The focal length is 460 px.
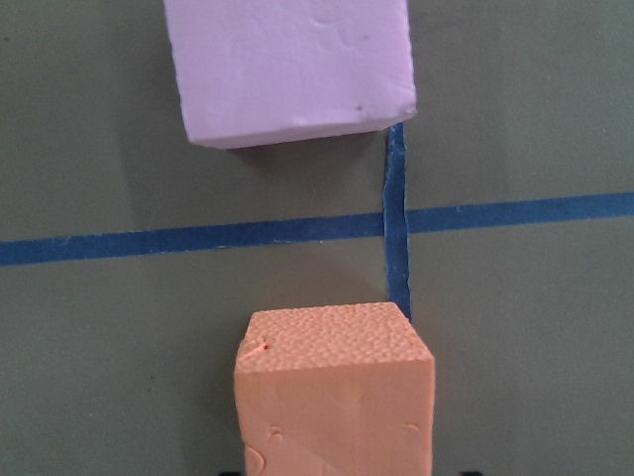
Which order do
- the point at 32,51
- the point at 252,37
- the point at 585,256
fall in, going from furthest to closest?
the point at 585,256, the point at 32,51, the point at 252,37

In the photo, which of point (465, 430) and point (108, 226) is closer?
point (108, 226)

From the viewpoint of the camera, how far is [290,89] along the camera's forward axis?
4.77 inches

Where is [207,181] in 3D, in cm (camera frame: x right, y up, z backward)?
(-4.3, 2.3, -18.1)

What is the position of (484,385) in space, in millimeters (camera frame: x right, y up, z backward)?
(73, -63, -199)

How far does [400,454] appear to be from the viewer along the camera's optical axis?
13.8cm

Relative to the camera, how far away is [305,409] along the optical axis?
134 mm

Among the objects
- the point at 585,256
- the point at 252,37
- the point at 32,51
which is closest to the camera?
the point at 252,37

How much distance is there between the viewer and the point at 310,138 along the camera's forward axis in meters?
0.176

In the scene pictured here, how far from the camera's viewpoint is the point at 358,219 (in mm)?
186

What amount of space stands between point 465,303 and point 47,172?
0.176m

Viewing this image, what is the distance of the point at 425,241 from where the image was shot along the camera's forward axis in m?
0.189

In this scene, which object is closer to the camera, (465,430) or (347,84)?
(347,84)

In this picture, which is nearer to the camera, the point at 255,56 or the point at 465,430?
the point at 255,56

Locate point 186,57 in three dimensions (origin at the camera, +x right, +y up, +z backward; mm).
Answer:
(-34, 47, -119)

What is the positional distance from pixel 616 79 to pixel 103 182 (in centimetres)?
20.7

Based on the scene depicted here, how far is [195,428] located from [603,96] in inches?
8.54

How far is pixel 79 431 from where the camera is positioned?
195 millimetres

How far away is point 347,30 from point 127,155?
0.103 m

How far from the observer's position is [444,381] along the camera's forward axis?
0.651 feet

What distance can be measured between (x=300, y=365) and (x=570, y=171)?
5.36 inches

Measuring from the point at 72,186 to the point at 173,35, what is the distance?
0.298 ft

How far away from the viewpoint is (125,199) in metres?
0.181
